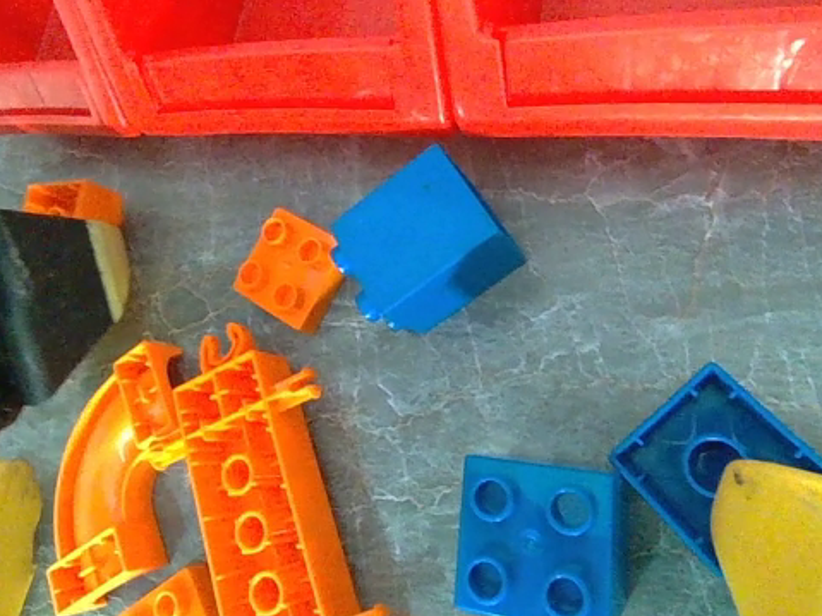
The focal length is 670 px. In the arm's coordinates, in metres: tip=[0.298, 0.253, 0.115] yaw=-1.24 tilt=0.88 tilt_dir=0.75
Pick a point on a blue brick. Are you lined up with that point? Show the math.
Blue brick: pixel (543, 555)
Going straight down, the gripper lands at: (499, 485)
Gap right in the picture ~ 0.008 m
Gap up in the picture ~ -0.013 m
Picture right, in the arm's axes = (cos(yaw), sin(yaw)) = (cos(-1.24), sin(-1.24)) = (0.325, -0.946)
Picture up, in the arm's axes = (-sin(yaw), cos(yaw)) = (0.946, 0.325)
Move = gap right * picture right + gap up * picture up = 0.008 * (0.325, -0.946) + (-0.013) * (0.946, 0.325) = (-0.010, -0.012) m
Target = tip + move = (0.298, 0.253) + (-0.010, -0.012) = (0.288, 0.241) m
Length of the move = sqrt((-0.010)**2 + (-0.012)**2) = 0.016 m
Lined up (within 0.02 m)? 0.016 < 0.02, so yes
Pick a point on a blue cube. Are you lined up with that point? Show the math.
Blue cube: pixel (709, 426)
Going straight down, the gripper lands at: (499, 485)
Gap right in the picture ~ 0.042 m
Gap up in the picture ~ 0.012 m
Picture right, in the arm's axes = (cos(yaw), sin(yaw)) = (cos(-1.24), sin(-1.24)) = (0.325, -0.946)
Picture up, in the arm's axes = (-sin(yaw), cos(yaw)) = (0.946, 0.325)
Move = gap right * picture right + gap up * picture up = 0.042 * (0.325, -0.946) + 0.012 * (0.946, 0.325) = (0.025, -0.036) m
Target = tip + move = (0.298, 0.253) + (0.025, -0.036) = (0.323, 0.217) m
Length of the move = sqrt(0.025**2 + (-0.036)**2) = 0.044 m
Lined up (within 0.02 m)? 0.044 >= 0.02, so no
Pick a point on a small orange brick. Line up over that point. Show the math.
Small orange brick: pixel (290, 277)
Going straight down, the gripper lands at: (499, 485)
Gap right in the picture ~ -0.072 m
Gap up in the picture ~ 0.063 m
Picture right, in the arm's axes = (cos(yaw), sin(yaw)) = (cos(-1.24), sin(-1.24)) = (0.325, -0.946)
Picture up, in the arm's axes = (-sin(yaw), cos(yaw)) = (0.946, 0.325)
Move = gap right * picture right + gap up * picture up = -0.072 * (0.325, -0.946) + 0.063 * (0.946, 0.325) = (0.036, 0.089) m
Target = tip + move = (0.298, 0.253) + (0.036, 0.089) = (0.334, 0.342) m
Length of the move = sqrt(0.036**2 + 0.089**2) = 0.096 m
Lined up before moving (within 0.02 m)? 0.096 >= 0.02, so no
